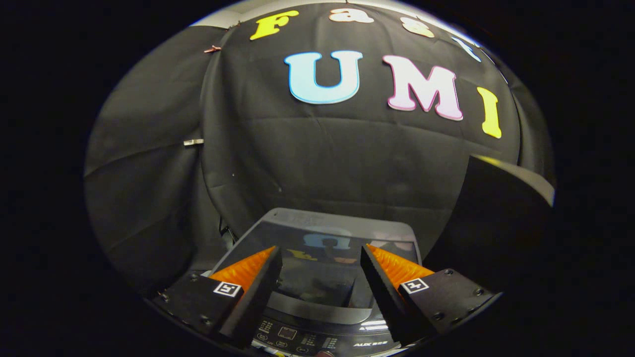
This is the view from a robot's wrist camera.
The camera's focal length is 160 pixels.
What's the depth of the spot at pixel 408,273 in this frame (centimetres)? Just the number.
8.7
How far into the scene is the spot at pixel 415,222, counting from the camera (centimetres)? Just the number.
68.2
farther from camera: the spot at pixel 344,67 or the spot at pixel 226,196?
spot at pixel 226,196
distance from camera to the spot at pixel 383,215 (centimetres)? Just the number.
69.7
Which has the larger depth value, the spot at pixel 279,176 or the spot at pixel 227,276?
spot at pixel 279,176
